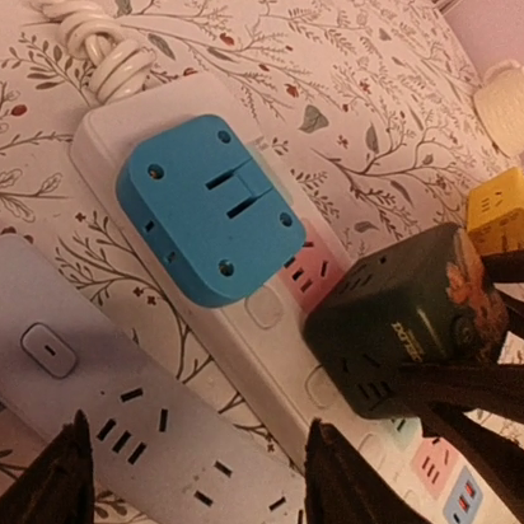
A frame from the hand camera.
Q: If a point cloud filter discards everything nearer than a cutoff distance, which of the blue plug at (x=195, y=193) or the yellow cube at (x=505, y=209) could survive while the other is cut?
A: the yellow cube
Q: If some code reports x(the yellow cube at (x=505, y=209)) < x(the blue plug) for this photo, which way across the image, right or left, does its x-axis run?
A: left
Q: Does reaching the yellow cube at (x=505, y=209) with the camera take a longer move than reaching the blue plug?
A: yes
Q: A vertical partition drawn in the image halfway between the white socket strip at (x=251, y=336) and the yellow cube at (x=505, y=209) splits the picture in two. Which part holds the white socket strip: left or right?
A: left
Q: If you index the photo as a matrix with rows counted from the top, does the yellow cube at (x=505, y=209) sit in an earlier row than the white socket strip?
A: yes
